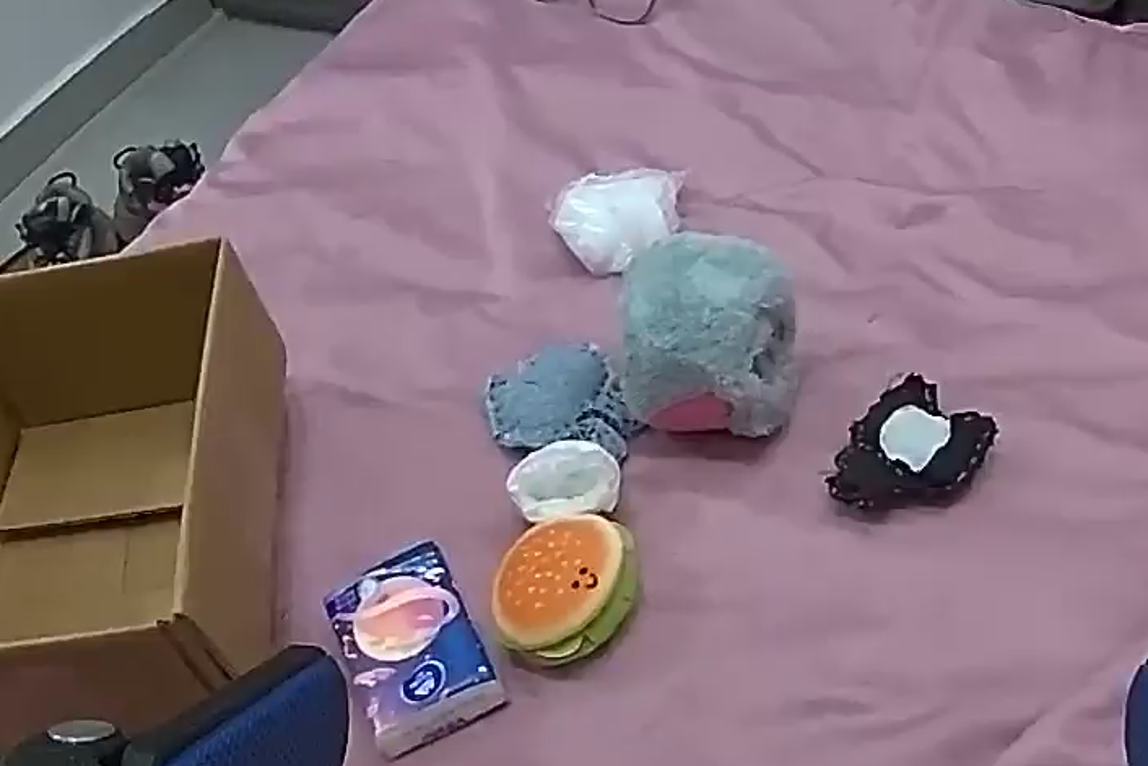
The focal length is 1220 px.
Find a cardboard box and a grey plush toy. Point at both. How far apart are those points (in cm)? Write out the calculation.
Cardboard box: at (78, 493), depth ≈ 51.8 cm
Grey plush toy: at (711, 309), depth ≈ 47.4 cm
Difference across the image ≈ 31.4 cm
Depth difference = 51.8 − 47.4 = 4.4 cm
Straight-line distance = √(difference across the image² + depth difference²) = √(31.4² + 4.4²) = 31.7 cm
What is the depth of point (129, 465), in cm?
53.1
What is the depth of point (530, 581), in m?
0.45
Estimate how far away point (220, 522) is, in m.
0.43
